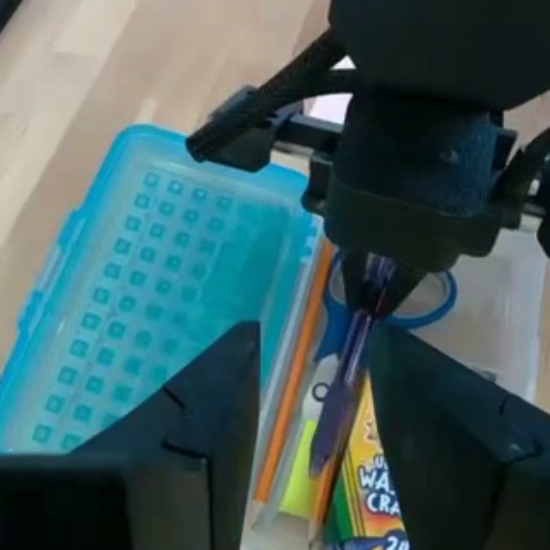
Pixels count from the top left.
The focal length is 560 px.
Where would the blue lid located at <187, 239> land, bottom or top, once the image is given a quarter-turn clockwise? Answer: top
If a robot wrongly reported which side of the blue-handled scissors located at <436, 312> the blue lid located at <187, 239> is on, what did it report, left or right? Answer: right
